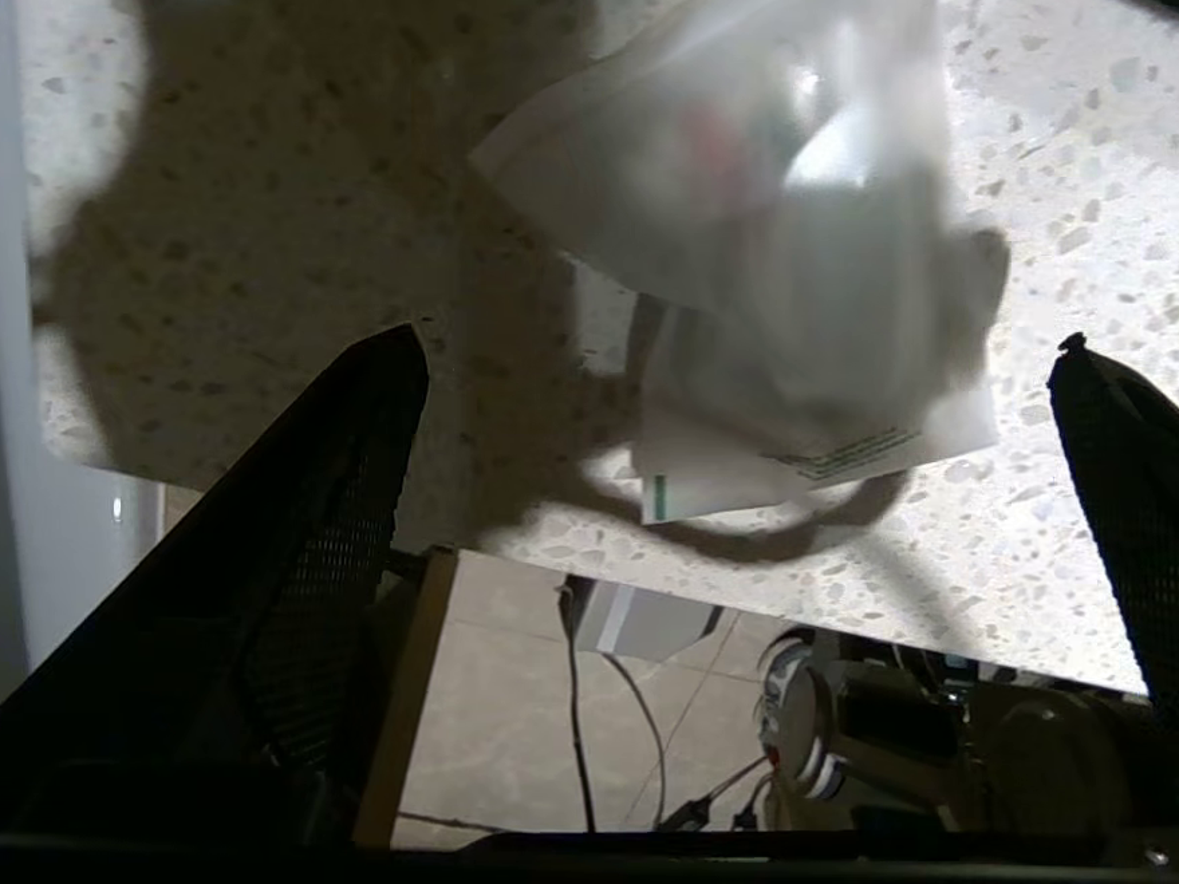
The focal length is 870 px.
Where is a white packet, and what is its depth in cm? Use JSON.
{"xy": [725, 162], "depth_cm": 12.3}
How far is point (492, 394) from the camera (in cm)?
15.6
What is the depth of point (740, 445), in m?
0.149
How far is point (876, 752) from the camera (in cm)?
66.9
